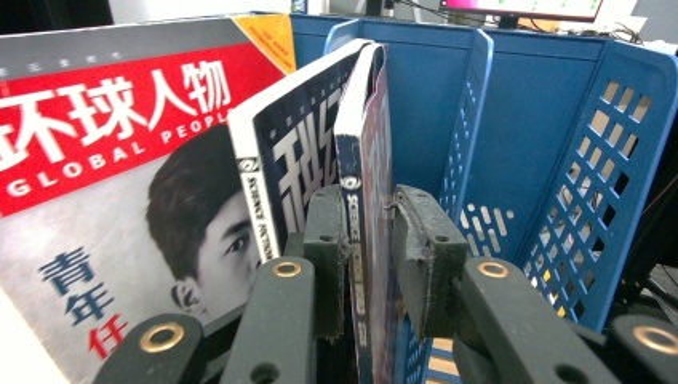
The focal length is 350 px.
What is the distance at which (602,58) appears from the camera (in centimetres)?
22.1

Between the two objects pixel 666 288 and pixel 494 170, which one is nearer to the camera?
pixel 494 170

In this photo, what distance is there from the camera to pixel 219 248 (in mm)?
222

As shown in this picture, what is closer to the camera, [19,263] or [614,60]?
[19,263]

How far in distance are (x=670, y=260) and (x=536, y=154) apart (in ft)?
4.060

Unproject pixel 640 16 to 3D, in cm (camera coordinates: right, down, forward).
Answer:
(124.7, -72.3, 141.8)

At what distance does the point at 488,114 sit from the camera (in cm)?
25.5

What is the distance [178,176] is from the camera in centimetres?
19.4

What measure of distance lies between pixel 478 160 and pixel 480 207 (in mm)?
44

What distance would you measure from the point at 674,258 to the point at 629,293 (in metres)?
0.165

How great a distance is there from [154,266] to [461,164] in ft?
0.582

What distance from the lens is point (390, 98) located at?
0.265 metres

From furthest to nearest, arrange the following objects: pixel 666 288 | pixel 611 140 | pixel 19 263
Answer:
1. pixel 666 288
2. pixel 611 140
3. pixel 19 263

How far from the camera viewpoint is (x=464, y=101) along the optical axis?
0.233 m

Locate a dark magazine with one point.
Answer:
(363, 183)

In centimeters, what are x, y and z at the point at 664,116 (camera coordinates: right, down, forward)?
(15.2, -3.6, 16.0)

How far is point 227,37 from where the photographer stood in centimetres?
21.6

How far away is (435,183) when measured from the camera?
290mm
